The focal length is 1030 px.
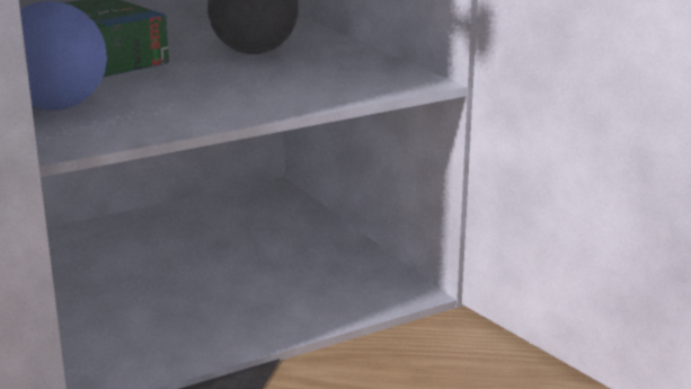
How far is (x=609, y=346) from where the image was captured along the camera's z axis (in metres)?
0.55

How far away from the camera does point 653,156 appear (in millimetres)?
496

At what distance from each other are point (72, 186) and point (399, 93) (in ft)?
0.92

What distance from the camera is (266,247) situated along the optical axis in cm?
70.5

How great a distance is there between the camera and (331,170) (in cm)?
74.8

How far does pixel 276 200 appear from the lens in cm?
77.9

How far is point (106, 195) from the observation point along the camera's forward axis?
0.75 metres

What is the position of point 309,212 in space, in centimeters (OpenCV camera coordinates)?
(-2.7, 1.3, 75.8)

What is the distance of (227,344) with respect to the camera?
0.59 meters

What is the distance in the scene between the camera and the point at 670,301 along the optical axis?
0.51 meters

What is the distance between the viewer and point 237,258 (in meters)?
0.69

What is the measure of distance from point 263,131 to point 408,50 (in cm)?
14.2

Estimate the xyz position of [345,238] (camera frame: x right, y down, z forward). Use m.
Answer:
(0.000, 0.031, 0.718)

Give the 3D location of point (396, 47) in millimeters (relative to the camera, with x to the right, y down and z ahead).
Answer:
(31, -91, 640)
